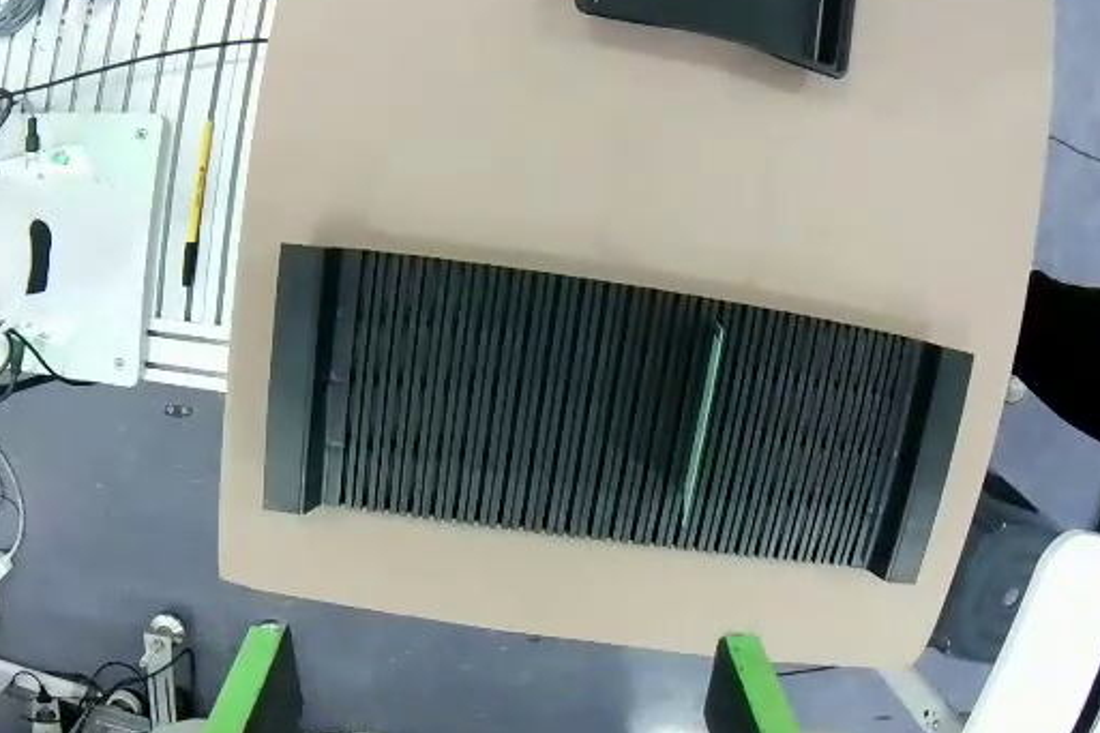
[INFO] the slotted rack camera range: 51.1 cm.
[INFO] width (the slotted rack): 17.5 cm.
